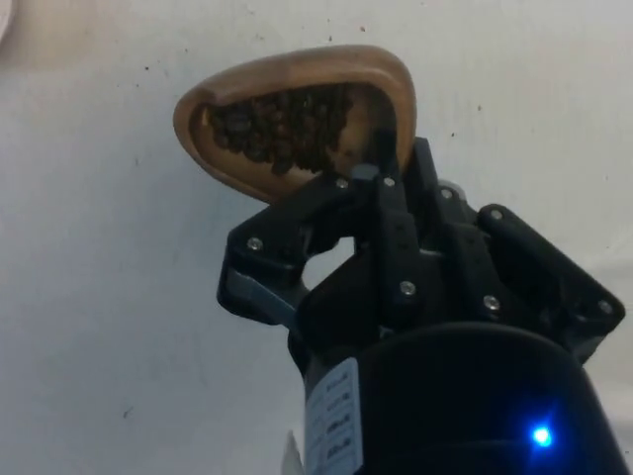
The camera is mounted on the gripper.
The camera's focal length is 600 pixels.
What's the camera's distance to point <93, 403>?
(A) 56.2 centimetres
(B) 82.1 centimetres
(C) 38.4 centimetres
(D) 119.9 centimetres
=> A
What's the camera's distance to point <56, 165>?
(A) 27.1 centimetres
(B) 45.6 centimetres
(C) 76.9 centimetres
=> B
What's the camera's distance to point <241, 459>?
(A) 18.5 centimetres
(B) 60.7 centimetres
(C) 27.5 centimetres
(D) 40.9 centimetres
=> B
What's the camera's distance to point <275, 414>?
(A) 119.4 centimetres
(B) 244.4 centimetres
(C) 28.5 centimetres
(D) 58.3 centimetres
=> D
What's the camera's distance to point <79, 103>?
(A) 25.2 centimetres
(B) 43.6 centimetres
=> B
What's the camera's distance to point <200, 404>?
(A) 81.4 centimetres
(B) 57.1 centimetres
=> B
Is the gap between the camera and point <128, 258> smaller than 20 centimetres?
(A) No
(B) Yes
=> A
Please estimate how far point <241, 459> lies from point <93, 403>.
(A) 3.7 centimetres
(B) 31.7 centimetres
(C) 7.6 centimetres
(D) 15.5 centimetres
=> D
